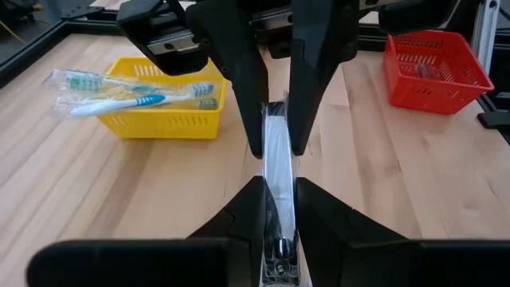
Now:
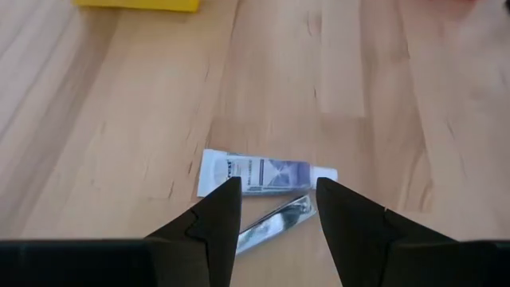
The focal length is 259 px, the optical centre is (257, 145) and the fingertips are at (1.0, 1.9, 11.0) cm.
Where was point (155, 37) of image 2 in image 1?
[181, 162]
